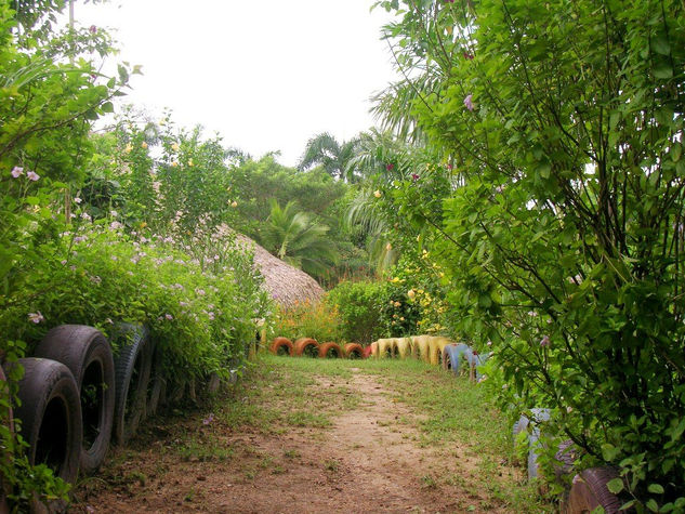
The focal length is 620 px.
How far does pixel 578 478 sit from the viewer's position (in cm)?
241

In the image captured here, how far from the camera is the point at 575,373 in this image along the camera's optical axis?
223 centimetres

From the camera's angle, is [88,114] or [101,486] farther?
[101,486]

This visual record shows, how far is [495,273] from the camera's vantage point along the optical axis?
228 centimetres

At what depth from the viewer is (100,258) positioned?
3758 millimetres

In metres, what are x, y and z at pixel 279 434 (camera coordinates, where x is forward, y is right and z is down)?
(4.97, -0.50, 1.41)

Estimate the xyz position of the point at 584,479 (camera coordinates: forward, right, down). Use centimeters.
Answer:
(225, 88, 80)

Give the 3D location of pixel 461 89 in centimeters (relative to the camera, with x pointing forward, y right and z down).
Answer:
(233, 44, -63)

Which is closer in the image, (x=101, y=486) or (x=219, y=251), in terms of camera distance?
(x=101, y=486)

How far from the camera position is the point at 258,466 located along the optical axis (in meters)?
4.02

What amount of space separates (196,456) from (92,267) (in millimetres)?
1418

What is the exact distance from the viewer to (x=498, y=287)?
2.31m

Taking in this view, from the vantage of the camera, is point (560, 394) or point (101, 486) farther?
point (101, 486)

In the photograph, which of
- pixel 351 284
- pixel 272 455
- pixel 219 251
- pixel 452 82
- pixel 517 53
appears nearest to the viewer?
pixel 517 53

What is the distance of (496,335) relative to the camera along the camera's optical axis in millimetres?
2270

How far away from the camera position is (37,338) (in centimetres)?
315

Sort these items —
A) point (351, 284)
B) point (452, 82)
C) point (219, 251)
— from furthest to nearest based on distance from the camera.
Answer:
point (351, 284)
point (219, 251)
point (452, 82)

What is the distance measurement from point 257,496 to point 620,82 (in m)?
2.74

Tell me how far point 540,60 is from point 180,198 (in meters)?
7.74

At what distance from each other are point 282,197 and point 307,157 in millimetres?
6706

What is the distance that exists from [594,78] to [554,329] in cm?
90

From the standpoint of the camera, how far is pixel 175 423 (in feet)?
16.1

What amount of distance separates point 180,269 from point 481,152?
361 centimetres
